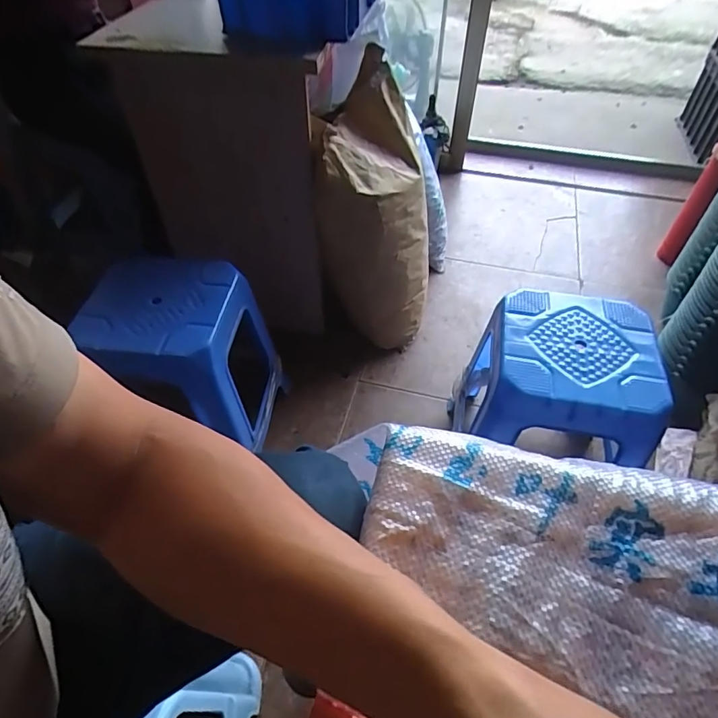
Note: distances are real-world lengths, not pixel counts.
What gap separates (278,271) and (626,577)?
115.9cm

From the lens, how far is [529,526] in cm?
31.3

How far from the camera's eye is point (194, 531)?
0.24m

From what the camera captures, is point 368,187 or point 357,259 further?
point 357,259

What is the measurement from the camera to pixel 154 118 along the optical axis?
104.2 cm

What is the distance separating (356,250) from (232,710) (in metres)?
0.95

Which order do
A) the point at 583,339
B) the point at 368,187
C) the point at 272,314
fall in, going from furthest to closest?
the point at 272,314
the point at 368,187
the point at 583,339

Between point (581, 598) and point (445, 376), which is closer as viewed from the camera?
point (581, 598)

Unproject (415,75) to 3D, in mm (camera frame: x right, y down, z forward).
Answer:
(251, -1251, 2112)

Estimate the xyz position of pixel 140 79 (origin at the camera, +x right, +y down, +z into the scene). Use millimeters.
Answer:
(-423, -540, 927)

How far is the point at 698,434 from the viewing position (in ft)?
3.46

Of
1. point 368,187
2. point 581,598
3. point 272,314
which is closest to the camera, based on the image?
point 581,598

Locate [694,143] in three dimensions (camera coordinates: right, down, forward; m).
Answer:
(1.556, -1.001, 2.221)

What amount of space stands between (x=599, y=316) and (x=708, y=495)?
611 mm

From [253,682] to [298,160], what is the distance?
1.02m

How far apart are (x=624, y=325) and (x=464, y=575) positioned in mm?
741

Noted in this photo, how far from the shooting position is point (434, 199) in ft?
4.86

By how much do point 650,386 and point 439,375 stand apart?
662mm

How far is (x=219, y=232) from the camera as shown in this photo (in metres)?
1.27

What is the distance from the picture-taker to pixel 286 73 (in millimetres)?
836

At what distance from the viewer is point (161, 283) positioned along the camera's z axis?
0.91m

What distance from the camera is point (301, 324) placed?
56.56 inches

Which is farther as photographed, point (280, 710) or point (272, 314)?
point (272, 314)
